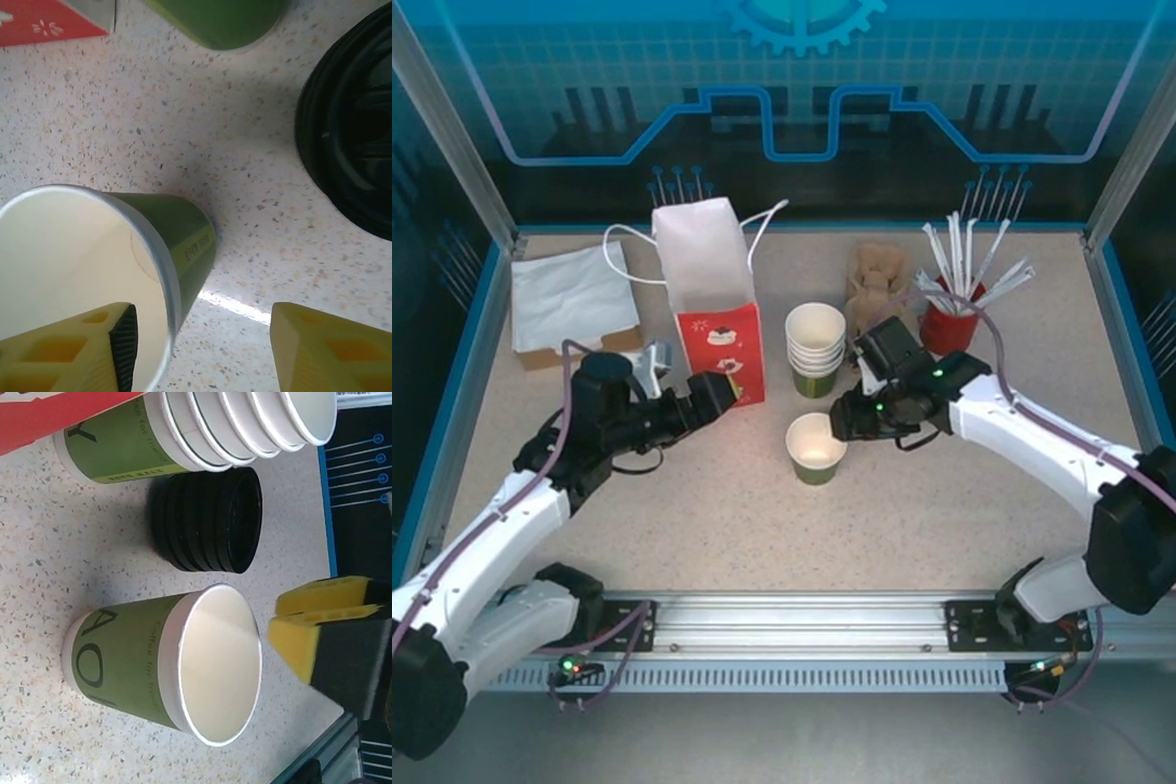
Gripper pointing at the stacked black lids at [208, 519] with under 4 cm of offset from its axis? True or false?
false
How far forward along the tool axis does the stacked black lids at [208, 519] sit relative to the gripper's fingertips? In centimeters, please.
22.6 cm
